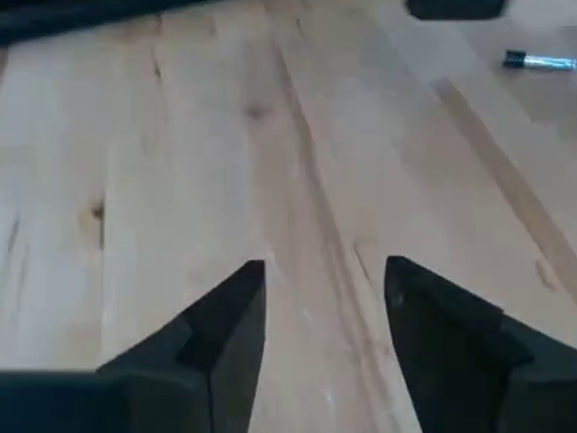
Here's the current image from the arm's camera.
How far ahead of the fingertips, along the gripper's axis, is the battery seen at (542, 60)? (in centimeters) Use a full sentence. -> The approach depth from the fingertips to the battery seen at (542, 60) is about 21.5cm.
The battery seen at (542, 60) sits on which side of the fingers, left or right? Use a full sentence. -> To grasp the battery seen at (542, 60), the jaws have to slide right.
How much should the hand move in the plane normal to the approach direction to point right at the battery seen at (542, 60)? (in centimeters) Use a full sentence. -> Aligning the claw with the battery seen at (542, 60) in gripper coordinates takes 15.8cm right and 4.4cm up.
